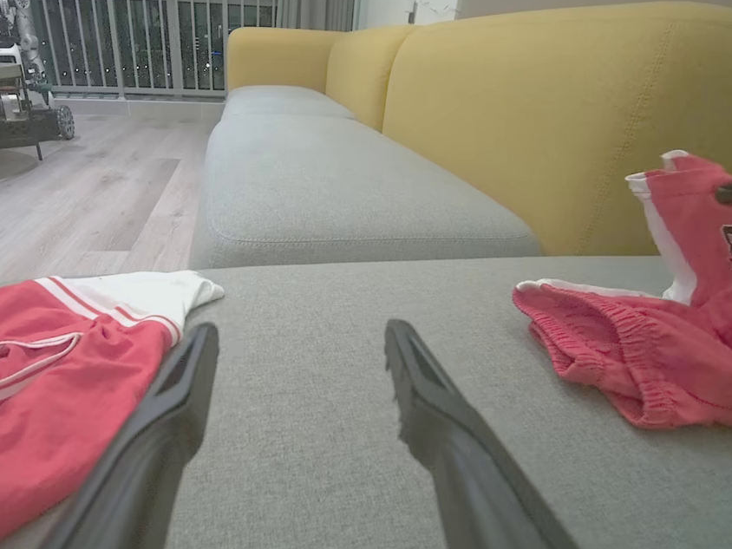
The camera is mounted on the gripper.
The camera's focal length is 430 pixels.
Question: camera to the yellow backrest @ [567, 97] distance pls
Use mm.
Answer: 752 millimetres

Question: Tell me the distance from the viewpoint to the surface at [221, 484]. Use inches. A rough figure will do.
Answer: 8 inches

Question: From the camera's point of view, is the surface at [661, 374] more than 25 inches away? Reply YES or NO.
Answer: NO

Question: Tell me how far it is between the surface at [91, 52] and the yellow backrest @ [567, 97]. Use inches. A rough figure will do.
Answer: 154 inches

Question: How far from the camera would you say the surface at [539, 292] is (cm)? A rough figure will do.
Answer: 33 centimetres

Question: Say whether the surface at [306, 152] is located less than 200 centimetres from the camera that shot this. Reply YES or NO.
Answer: YES

